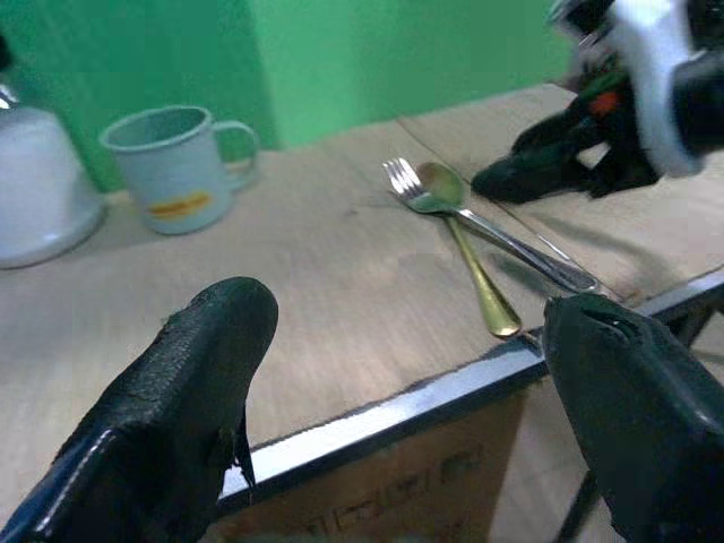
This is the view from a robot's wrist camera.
How distant is the surface at x=129, y=251 from the surface at x=451, y=300? Reply in plain English. Answer: approx 26 centimetres
In this picture, how far from the camera is the surface at x=553, y=365? Reply in plain English. Answer: Depth: 10 centimetres.
Distance from camera to the surface at x=565, y=251: does it exceed 20 centimetres? True or false? Answer: True
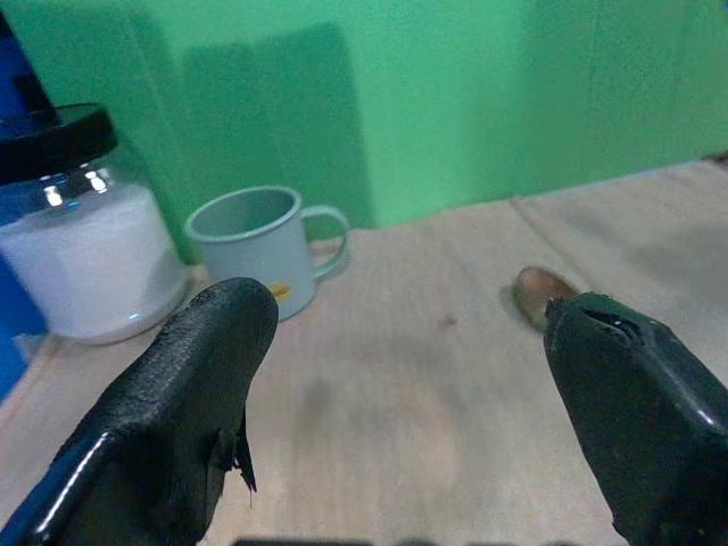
How distant is the surface at x=405, y=311 from the surface at x=315, y=284? Reply in plain English. Answer: approx 8 centimetres
In this picture, how far from the camera is the surface at x=380, y=232? Reply in plain English. Answer: Depth: 45 centimetres.
Distance from camera to the surface at x=527, y=290: does it exceed 63 centimetres? True or false? Answer: False
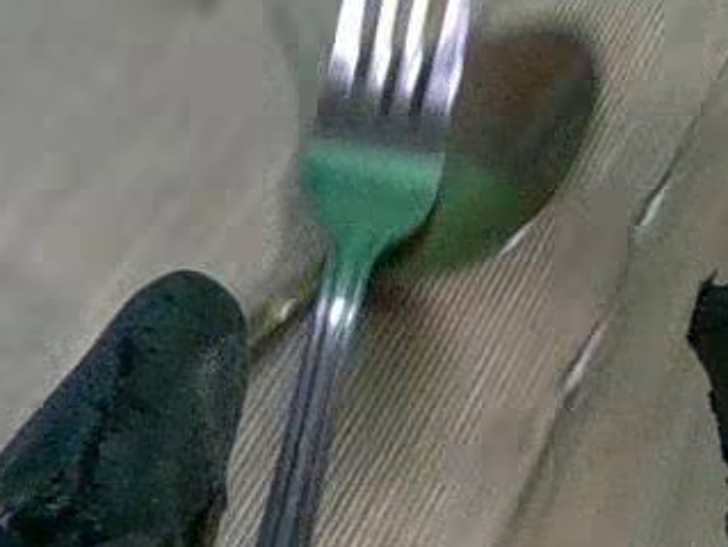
How distant is the surface at x=320, y=393 from the surface at x=35, y=14? Reply in plain English. Answer: approx 11 centimetres
In this picture, how far from the camera is the surface at x=320, y=393? Reply in plain English. Answer: Depth: 15 centimetres.
Distance from camera to the surface at x=343, y=368: does it exceed 6.7 centimetres? True or false? Answer: True
